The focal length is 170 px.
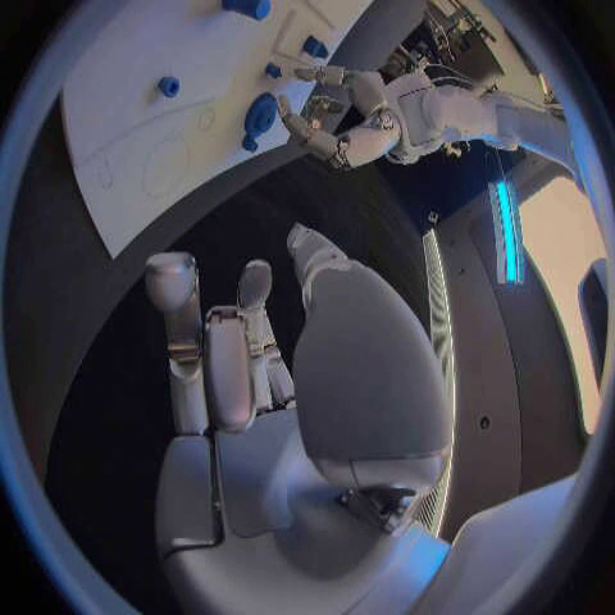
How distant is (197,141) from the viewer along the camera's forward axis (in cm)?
14.4

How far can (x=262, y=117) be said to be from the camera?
0.188 metres

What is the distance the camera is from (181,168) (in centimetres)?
15.0

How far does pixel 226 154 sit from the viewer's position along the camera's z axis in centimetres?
20.6

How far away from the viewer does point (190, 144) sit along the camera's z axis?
13.7cm

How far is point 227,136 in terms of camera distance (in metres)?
0.180

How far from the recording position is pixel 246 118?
0.180 meters

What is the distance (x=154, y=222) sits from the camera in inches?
6.79

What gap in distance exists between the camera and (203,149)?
0.161 metres
